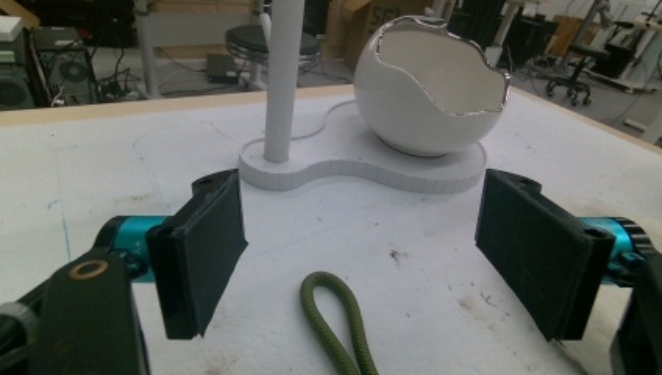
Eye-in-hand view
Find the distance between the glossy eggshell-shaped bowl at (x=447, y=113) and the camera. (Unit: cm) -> 25.5 centimeters
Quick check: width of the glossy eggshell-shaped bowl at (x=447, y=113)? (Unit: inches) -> 4.9 inches
